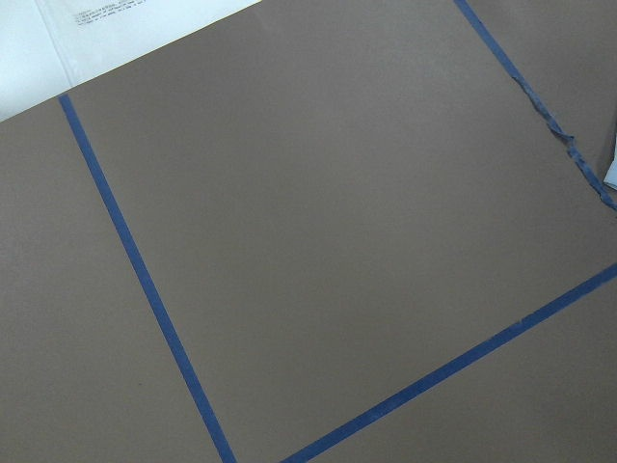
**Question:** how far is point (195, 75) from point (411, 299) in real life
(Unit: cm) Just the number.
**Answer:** 30

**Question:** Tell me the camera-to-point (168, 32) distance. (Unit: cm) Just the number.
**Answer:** 57

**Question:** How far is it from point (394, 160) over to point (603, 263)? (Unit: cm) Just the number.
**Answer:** 21

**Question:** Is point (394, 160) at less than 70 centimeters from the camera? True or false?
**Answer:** true

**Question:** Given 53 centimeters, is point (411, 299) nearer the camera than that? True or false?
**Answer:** true

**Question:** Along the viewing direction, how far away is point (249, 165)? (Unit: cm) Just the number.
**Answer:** 42

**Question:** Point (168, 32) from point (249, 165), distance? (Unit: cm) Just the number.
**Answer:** 28

